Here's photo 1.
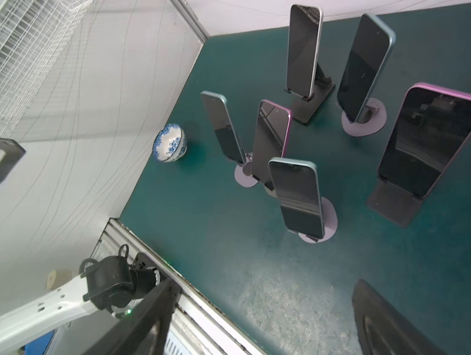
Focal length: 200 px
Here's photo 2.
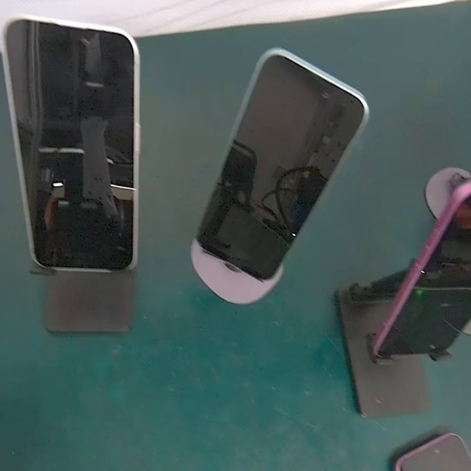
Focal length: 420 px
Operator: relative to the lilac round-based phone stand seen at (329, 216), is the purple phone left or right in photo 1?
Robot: right
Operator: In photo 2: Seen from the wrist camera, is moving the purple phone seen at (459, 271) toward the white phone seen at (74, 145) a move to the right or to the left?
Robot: left
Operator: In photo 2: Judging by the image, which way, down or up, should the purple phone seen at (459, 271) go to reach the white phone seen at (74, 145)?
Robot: up
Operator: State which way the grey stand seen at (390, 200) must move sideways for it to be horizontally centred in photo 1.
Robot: left
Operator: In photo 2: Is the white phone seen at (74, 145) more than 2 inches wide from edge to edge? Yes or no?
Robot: yes
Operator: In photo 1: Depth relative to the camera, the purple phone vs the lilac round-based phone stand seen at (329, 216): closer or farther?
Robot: closer
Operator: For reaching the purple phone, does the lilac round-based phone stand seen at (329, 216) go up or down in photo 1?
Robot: up
